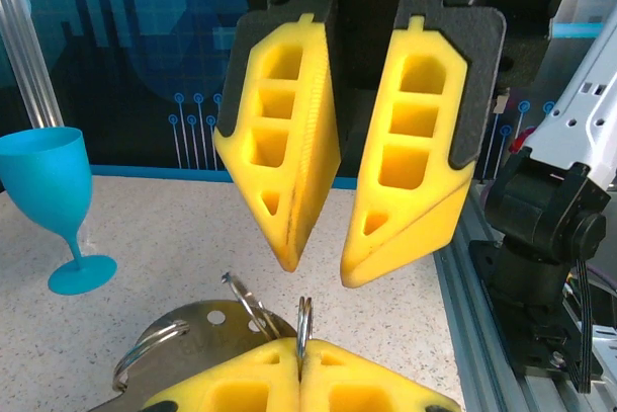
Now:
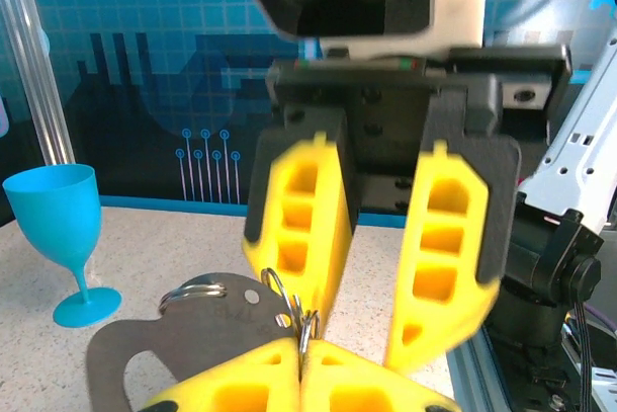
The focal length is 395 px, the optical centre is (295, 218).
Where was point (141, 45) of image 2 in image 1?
[127, 3]
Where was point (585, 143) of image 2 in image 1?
[596, 93]
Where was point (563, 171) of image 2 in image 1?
[572, 123]
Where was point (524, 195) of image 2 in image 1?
[529, 150]
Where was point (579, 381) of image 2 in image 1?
[579, 338]
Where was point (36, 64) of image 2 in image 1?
[18, 25]
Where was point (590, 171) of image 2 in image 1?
[600, 122]
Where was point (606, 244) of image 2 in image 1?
[612, 203]
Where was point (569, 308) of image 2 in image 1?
[571, 265]
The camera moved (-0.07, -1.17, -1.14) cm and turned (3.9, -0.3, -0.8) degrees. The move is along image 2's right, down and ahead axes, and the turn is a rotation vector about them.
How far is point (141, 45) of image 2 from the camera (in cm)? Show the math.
In image 1: (127, 3)
Lens distortion: small
Corrected for the turn = (127, 3) rotated by (-3.9, 0.3, 0.8) degrees = (138, 35)
Disparity in y = 35 - 45 = -10 px
Pixels from centre = 35 - 218 = -183 px
Depth = (focal length × move down - pixels from centre × move ahead) / disparity = (395 × (-1.17) - (-183) × (-1.14)) / (-10) = (-462.15 - 208.62) / (-10) = -670.77 / (-10) = 67.1 cm
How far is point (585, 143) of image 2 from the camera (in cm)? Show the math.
In image 1: (596, 93)
Lens distortion: small
Corrected for the turn = (596, 93) rotated by (-3.9, 0.3, 0.8) degrees = (595, 126)
Disparity in y = 126 - 143 = -17 px
Pixels from centre = 126 - 218 = -92 px
Depth = (focal length × move down - pixels from centre × move ahead) / disparity = (395 × (-1.17) - (-92) × (-1.14)) / (-17) = (-462.15 - 104.88) / (-17) = -567.03 / (-17) = 33.4 cm
